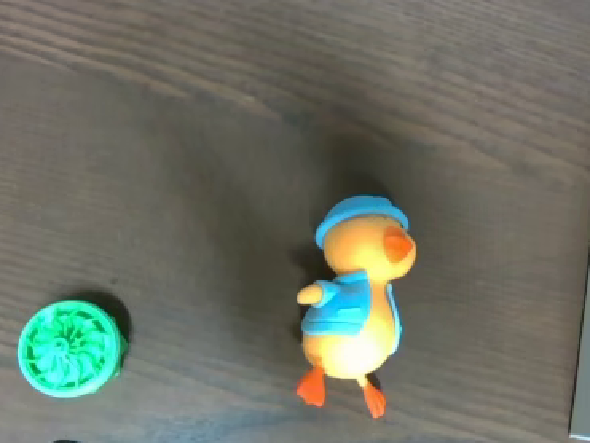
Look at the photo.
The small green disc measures 5 centimetres across.
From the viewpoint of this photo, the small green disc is 28 centimetres away.
